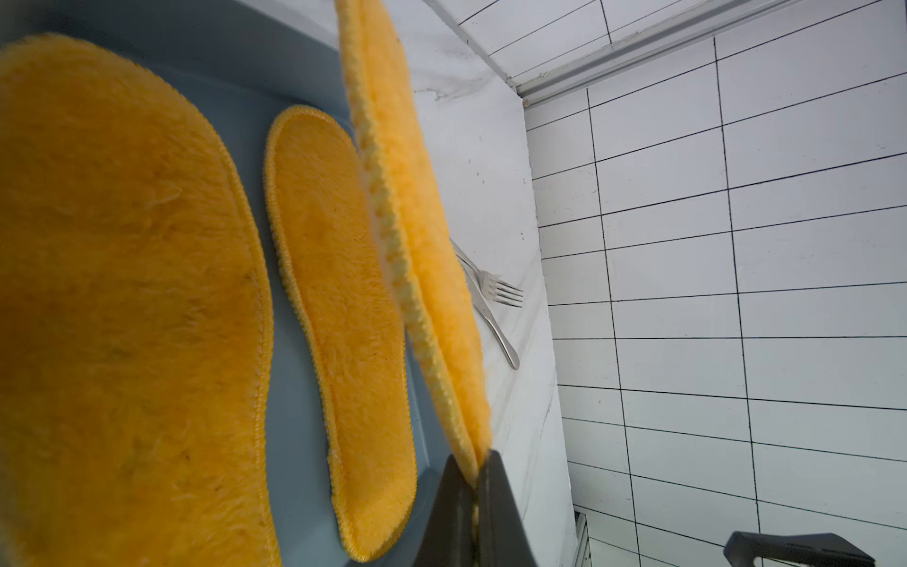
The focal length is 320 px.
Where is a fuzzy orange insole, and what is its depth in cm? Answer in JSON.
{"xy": [341, 298], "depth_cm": 16.8}
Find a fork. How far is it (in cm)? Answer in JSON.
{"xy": [496, 288], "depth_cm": 36.3}
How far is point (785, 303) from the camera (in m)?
0.42
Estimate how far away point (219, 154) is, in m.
0.12
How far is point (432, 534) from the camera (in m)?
0.06
